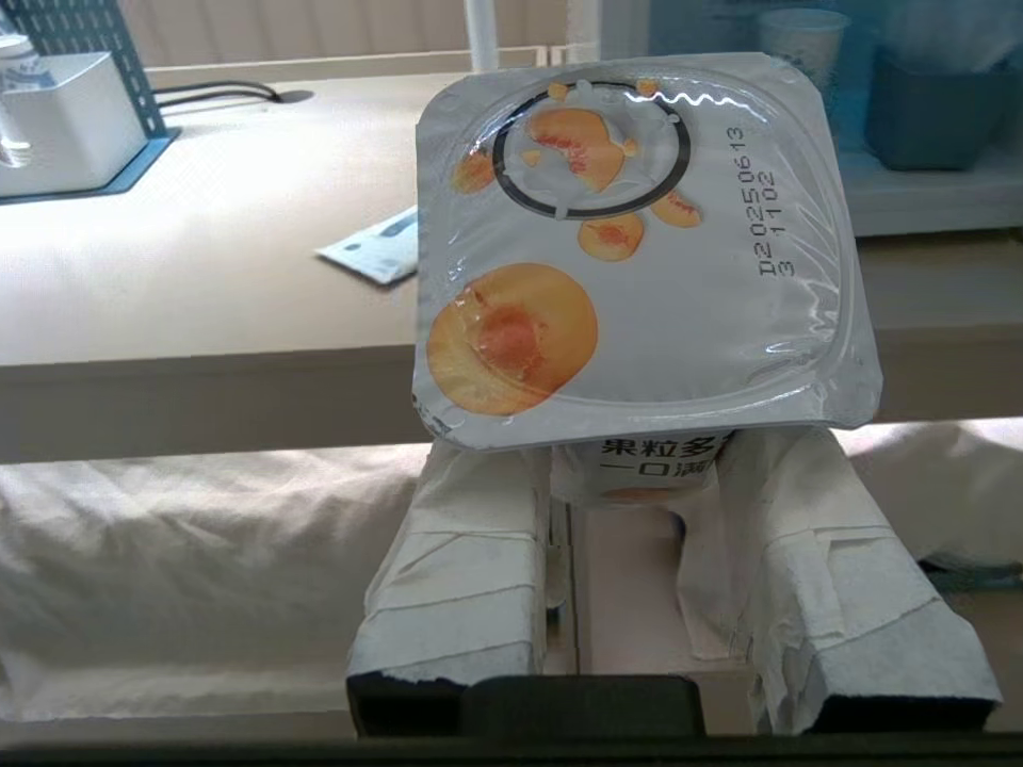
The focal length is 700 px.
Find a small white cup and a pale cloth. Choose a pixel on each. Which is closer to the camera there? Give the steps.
Small white cup: at (814, 46), depth ≈ 55.9 cm
Pale cloth: at (151, 578), depth ≈ 80.4 cm
Depths: 55.9 < 80.4
Closer: small white cup
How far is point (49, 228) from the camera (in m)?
0.656
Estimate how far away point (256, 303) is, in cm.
53.1
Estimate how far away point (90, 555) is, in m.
0.800
